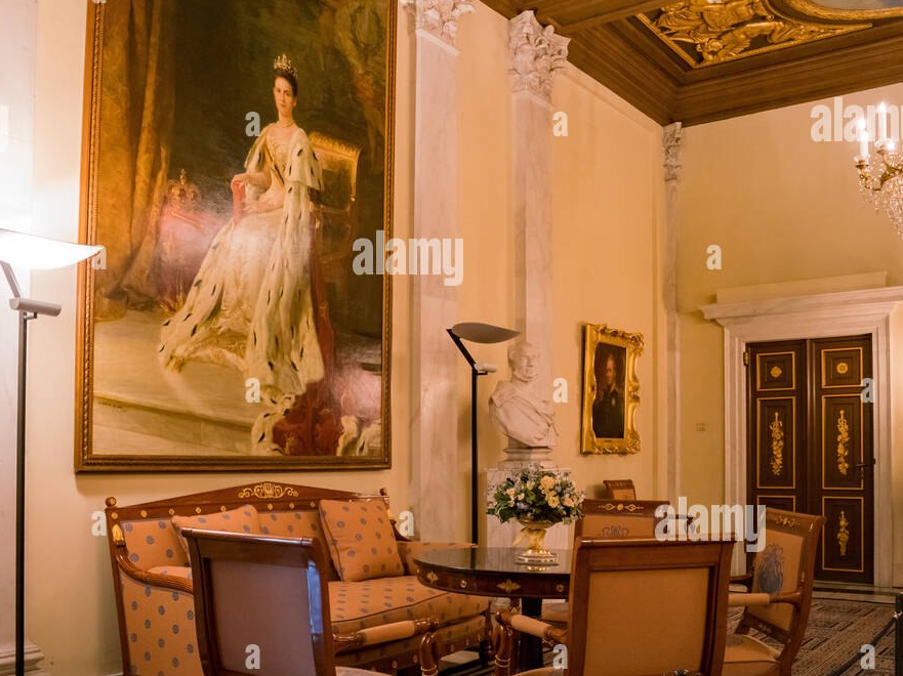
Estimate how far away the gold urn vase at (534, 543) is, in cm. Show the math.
Endpoints: (537, 521), (537, 565)
True size ≈ 22.4 cm
Apparent size = 565 − 521 = 44 px
Focal length ≈ 960 px
Depth = focal length × true size ÷ apparent size = 960 × 22.4 ÷ 44 = 488.7 cm
